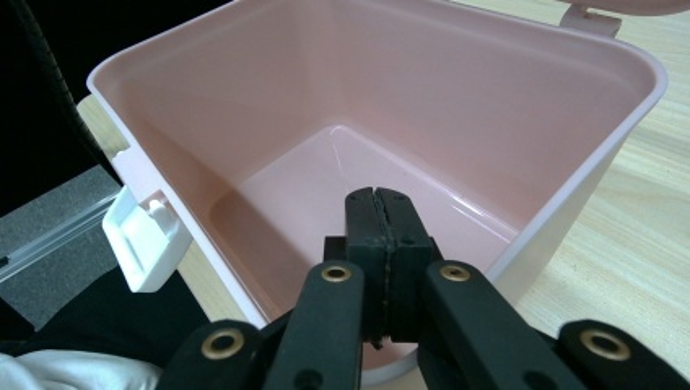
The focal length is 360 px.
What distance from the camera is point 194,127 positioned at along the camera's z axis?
0.237 m

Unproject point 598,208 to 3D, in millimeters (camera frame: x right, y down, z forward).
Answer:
(166, 9, 230)

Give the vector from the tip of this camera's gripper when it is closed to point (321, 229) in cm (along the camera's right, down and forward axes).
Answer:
(-2.5, 1.9, 13.9)

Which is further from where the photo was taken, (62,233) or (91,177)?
(91,177)

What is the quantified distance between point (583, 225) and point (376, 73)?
0.548 feet

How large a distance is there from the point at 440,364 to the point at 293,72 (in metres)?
0.242

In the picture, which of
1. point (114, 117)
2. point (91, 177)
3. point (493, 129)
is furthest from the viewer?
point (91, 177)

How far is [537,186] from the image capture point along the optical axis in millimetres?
195

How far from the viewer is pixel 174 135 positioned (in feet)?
0.754

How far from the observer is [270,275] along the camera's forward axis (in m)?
0.233

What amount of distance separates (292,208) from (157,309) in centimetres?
17.1

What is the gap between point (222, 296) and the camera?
0.229 m

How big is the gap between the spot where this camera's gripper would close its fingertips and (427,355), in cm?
4.9

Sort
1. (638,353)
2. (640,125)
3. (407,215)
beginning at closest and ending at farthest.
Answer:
(638,353), (407,215), (640,125)

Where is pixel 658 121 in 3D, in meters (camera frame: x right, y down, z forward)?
(0.243, -0.057, 0.272)

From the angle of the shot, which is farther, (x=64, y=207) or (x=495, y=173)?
(x=64, y=207)

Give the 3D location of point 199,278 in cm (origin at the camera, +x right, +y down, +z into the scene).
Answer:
(-9.8, 5.7, 23.9)

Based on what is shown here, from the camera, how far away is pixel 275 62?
25.3 centimetres

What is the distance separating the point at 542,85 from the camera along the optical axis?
0.515 feet

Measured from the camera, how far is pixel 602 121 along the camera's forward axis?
14.3 cm

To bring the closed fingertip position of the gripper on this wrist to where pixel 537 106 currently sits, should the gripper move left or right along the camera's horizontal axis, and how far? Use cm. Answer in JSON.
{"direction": "right", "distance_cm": 8.2}

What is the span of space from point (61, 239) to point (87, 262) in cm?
17.0

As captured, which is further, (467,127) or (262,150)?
(262,150)

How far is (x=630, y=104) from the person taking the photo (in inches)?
5.09

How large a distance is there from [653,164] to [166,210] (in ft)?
1.003

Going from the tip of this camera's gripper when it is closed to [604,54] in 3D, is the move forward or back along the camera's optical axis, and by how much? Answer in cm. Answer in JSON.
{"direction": "forward", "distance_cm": 2.0}

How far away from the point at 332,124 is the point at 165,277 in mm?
220
